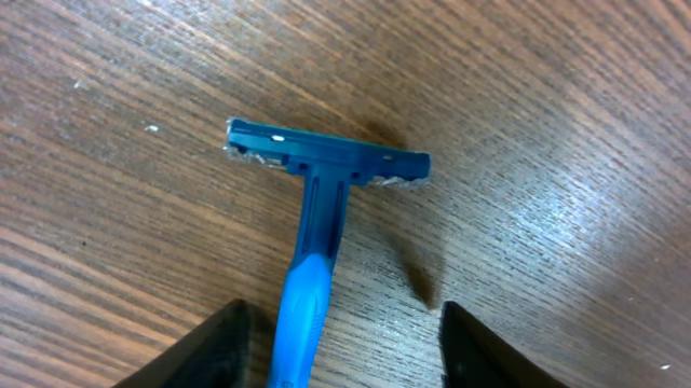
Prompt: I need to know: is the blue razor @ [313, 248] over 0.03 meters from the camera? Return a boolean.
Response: true

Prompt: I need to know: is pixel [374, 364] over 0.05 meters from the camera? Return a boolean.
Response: true

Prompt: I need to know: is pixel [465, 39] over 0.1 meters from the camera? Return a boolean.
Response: false

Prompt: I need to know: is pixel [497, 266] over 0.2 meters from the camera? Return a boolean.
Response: false

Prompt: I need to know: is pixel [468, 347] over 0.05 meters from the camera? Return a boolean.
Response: true

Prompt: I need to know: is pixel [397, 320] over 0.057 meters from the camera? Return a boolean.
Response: true

